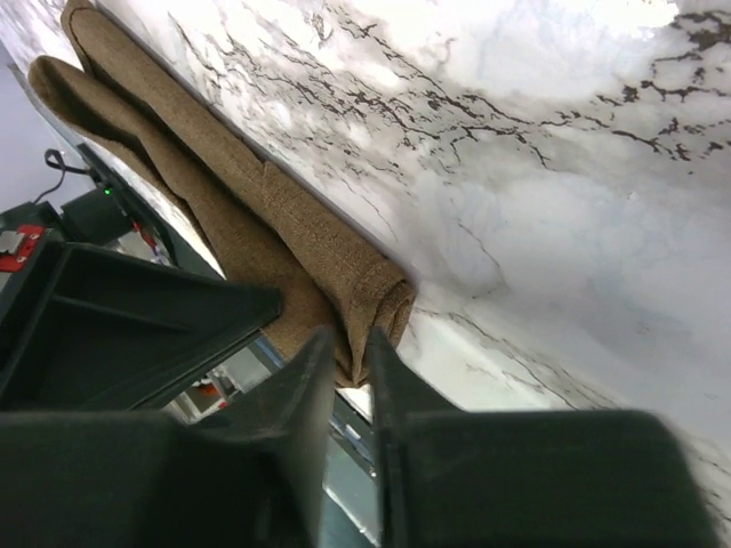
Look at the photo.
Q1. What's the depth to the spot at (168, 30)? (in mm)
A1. 191 millimetres.

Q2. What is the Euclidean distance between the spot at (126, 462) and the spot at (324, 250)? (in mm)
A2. 143 millimetres.

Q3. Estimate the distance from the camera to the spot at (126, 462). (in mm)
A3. 32 millimetres.

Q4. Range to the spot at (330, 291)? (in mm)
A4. 179 millimetres.

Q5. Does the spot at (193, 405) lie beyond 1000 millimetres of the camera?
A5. Yes.

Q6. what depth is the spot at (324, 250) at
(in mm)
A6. 173 millimetres.

